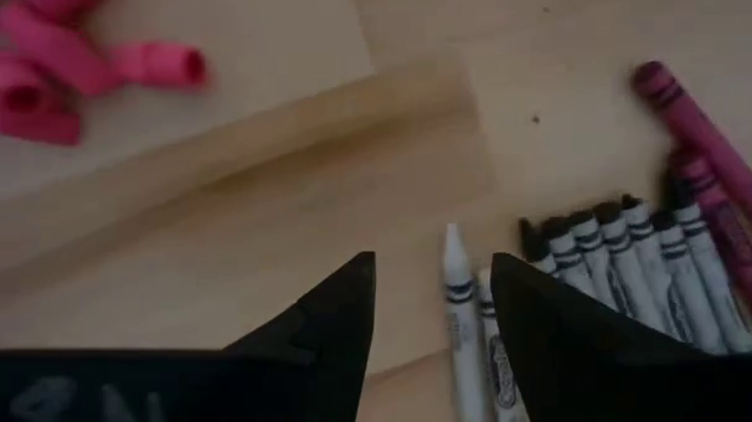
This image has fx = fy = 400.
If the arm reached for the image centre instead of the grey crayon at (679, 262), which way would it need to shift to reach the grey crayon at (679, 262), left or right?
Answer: right
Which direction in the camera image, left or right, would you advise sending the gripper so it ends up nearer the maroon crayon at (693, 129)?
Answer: right
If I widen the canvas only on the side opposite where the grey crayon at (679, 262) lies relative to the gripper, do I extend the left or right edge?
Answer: left
